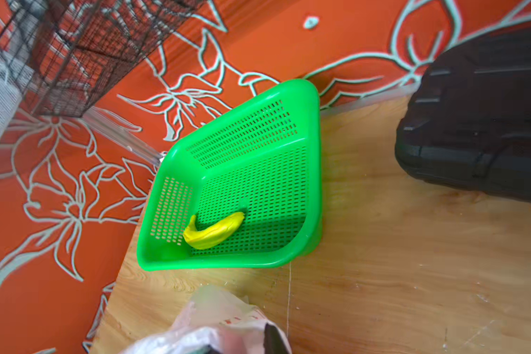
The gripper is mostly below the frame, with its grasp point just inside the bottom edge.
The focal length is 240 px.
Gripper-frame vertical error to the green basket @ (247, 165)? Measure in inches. Down by 2.6 in.
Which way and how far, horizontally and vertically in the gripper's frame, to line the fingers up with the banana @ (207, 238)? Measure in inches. Left by 2.6 in / down by 6.5 in.
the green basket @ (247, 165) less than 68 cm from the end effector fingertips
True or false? True.
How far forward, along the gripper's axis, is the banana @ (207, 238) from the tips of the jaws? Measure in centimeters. 30.5 cm.
